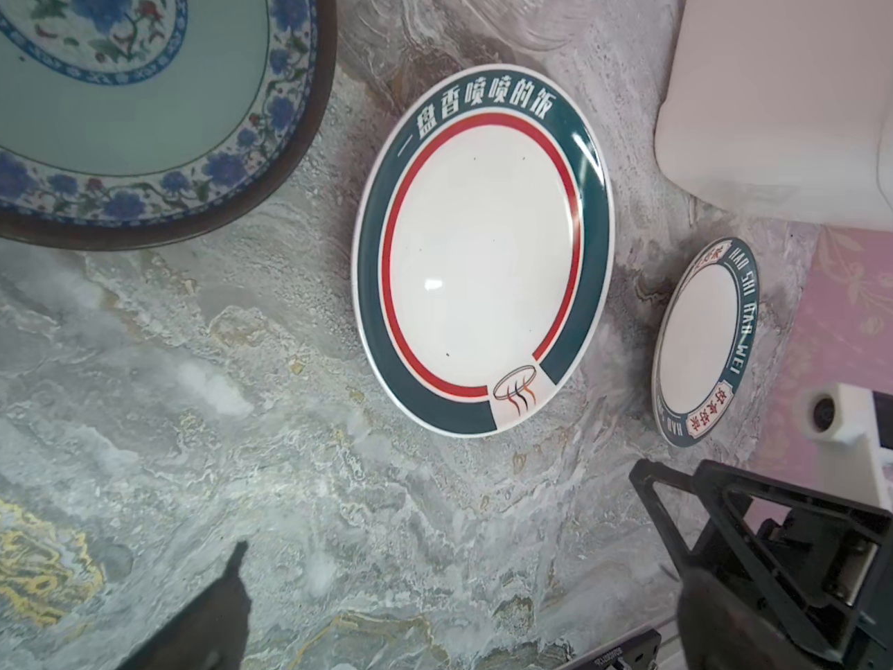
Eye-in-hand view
<question>which way from the white dark-rimmed plate at (706, 339) are the jaws in the image, right or left?</question>
<answer>Left</answer>
<question>Is the white plastic bin at (881, 65) down or up from the white dark-rimmed plate at (706, 339), going by the image?</question>
<answer>Up</answer>
<question>Should the gripper translate right or left in the image frame to increase separation from the white plastic bin at (881, 65)?</question>
<answer>Left</answer>
